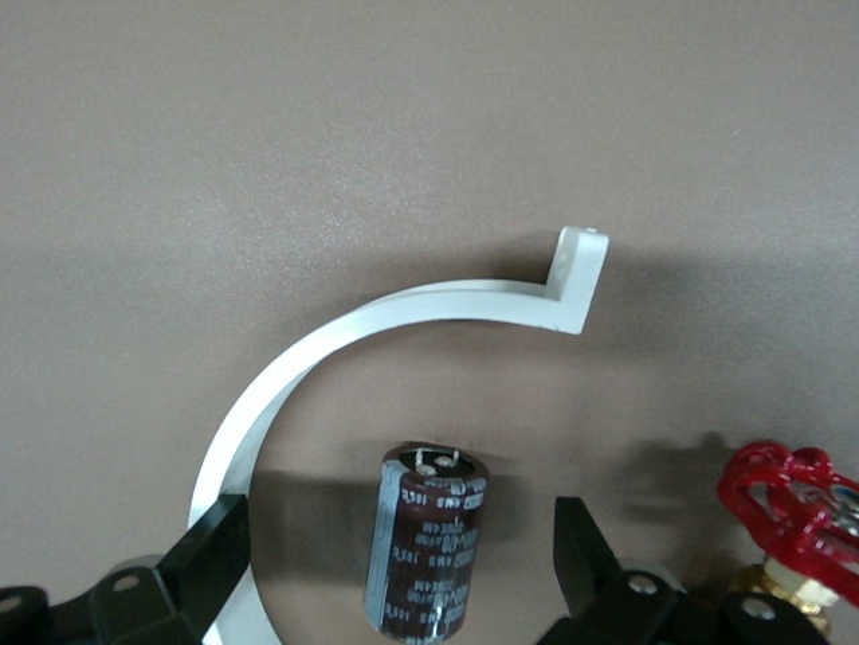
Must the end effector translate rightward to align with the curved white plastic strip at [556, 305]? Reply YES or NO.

YES

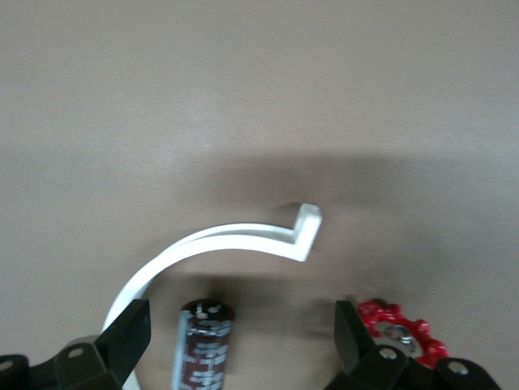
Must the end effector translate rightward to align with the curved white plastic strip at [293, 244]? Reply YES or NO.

YES

